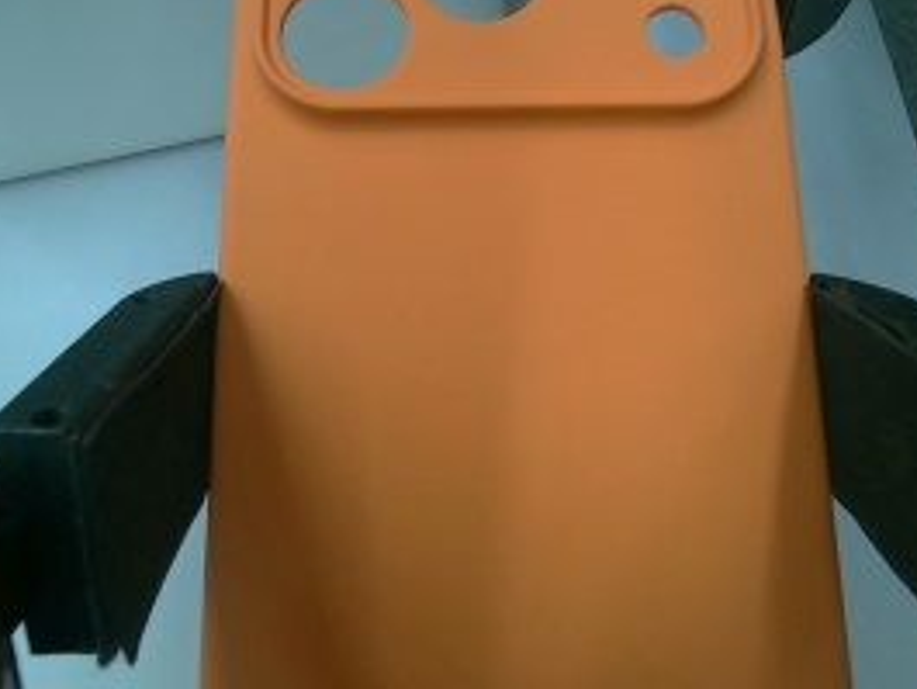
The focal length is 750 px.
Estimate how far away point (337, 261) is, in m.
0.09
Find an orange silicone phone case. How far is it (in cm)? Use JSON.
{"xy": [524, 496], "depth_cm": 7.9}
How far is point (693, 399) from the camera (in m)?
0.08
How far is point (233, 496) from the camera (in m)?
0.08
